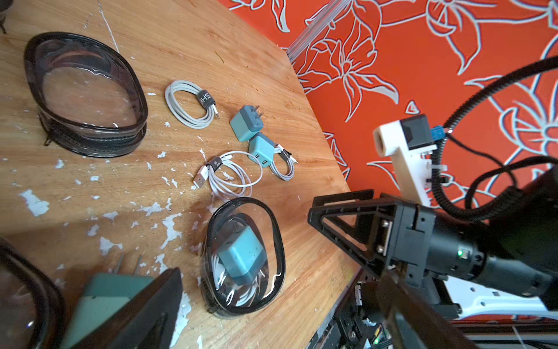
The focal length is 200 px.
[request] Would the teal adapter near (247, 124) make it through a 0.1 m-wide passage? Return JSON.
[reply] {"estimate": true}
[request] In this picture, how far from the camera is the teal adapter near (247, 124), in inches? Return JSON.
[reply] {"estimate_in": 12.6}
